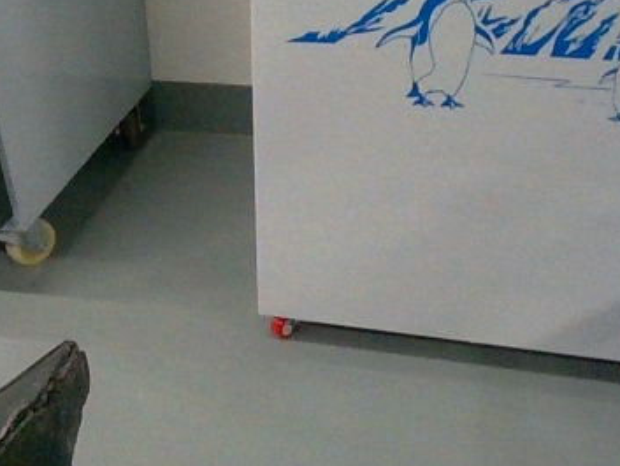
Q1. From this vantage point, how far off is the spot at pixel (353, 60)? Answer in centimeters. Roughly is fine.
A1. 61

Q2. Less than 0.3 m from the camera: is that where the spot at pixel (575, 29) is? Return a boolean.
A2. false

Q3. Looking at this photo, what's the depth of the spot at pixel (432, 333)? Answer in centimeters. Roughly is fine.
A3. 70

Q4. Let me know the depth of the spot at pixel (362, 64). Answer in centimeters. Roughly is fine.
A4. 61

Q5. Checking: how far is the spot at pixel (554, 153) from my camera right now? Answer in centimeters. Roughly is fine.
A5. 62

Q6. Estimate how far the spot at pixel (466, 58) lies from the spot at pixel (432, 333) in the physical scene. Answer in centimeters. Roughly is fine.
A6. 27

